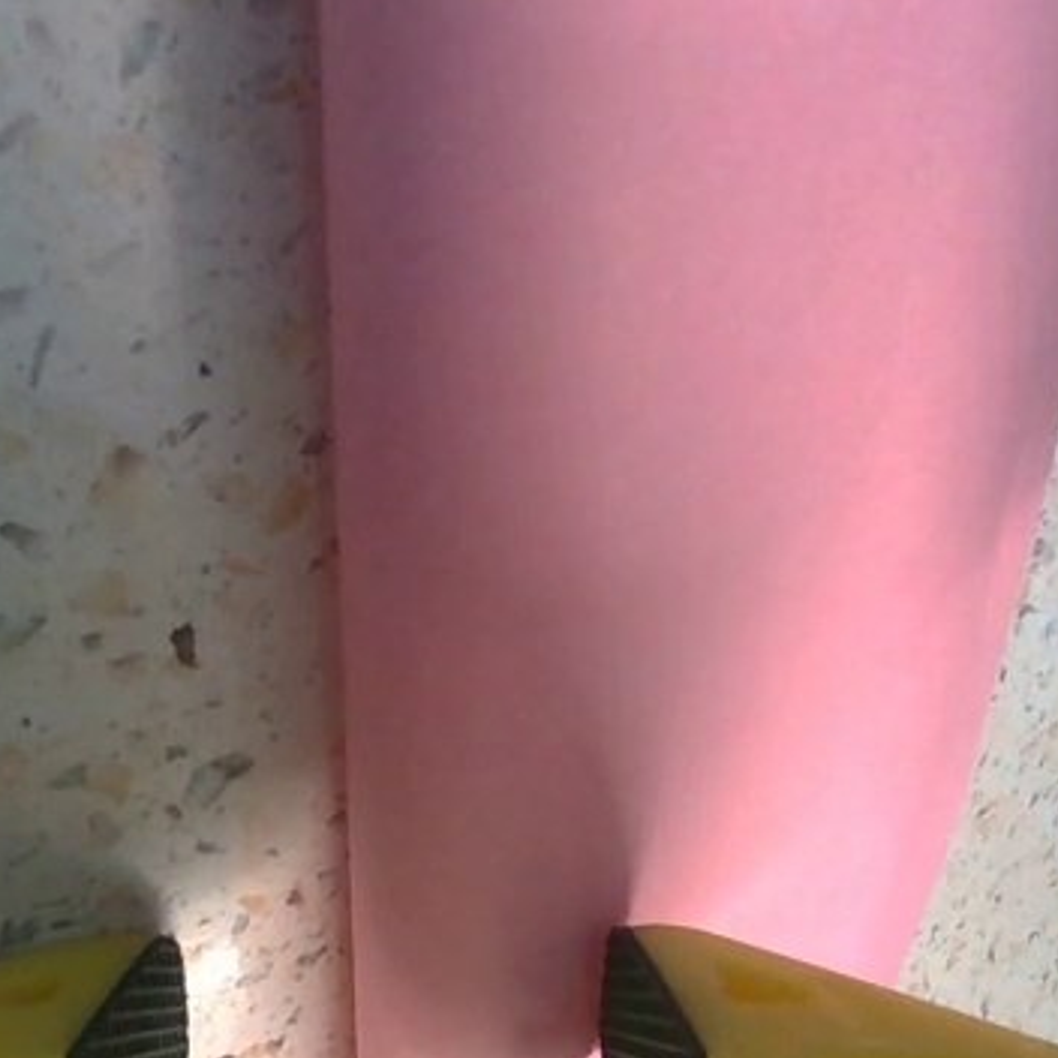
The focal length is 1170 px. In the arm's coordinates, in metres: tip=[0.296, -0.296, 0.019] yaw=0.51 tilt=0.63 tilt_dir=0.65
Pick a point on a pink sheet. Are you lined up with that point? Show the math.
Pink sheet: pixel (719, 127)
Where the gripper would land if lowered vertically: (385, 978)
Gap right in the image ≈ 0.016 m
Gap up in the image ≈ 0.064 m
Image right, in the arm's axes = (cos(yaw), sin(yaw)) = (cos(0.51), sin(0.51)) = (0.873, 0.488)
Image up, in the arm's axes = (-sin(yaw), cos(yaw)) = (-0.488, 0.873)
Move = gap right * image right + gap up * image up = 0.016 * (0.873, 0.488) + 0.064 * (-0.488, 0.873) = (-0.017, 0.064) m
Target = tip + move = (0.296, -0.296) + (-0.017, 0.064) = (0.279, -0.232) m
Length of the move = sqrt((-0.017)^2 + 0.064^2) = 0.066 m
Lined up (within 0.02 m)? 0.066 >= 0.02, so no
